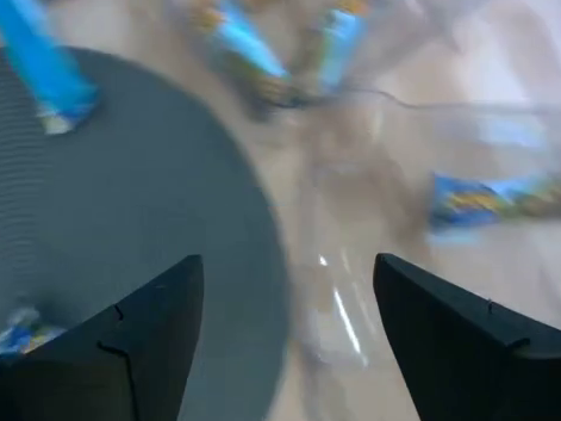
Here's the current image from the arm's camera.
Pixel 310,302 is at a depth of 27 cm.
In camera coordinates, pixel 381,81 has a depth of 30 cm.
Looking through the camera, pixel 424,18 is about 31 cm away.
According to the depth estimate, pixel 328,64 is 28 cm from the camera.
